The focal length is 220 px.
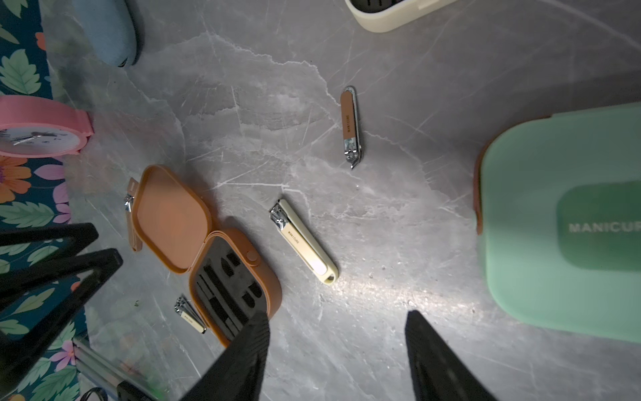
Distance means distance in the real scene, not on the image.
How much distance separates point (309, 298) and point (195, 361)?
228 millimetres

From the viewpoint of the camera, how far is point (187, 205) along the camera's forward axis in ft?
0.832

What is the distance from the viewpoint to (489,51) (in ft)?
0.466

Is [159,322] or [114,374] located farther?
[114,374]

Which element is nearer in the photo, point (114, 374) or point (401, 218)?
point (401, 218)

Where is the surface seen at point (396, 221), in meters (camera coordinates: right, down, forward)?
(0.058, 0.017, 0.178)

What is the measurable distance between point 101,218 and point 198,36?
0.350 metres

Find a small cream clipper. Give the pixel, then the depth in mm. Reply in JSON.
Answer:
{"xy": [190, 314], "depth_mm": 303}

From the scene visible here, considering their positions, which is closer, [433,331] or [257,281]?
[433,331]

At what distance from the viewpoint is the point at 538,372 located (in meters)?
0.149

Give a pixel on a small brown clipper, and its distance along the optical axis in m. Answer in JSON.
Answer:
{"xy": [349, 127], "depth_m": 0.177}

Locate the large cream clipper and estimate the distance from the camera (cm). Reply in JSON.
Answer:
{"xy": [303, 242], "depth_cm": 20.2}

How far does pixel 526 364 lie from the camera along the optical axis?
5.98 inches

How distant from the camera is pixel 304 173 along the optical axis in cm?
20.8

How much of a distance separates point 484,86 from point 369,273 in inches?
5.89

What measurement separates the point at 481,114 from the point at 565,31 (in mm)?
54

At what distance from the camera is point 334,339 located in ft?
0.700

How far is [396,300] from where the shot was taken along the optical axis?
185 millimetres

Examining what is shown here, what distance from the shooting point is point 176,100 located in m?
0.274

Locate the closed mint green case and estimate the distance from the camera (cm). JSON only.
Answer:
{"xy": [562, 222], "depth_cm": 11.6}

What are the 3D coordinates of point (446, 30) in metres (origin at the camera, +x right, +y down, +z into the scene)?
(0.082, -0.104, 0.150)
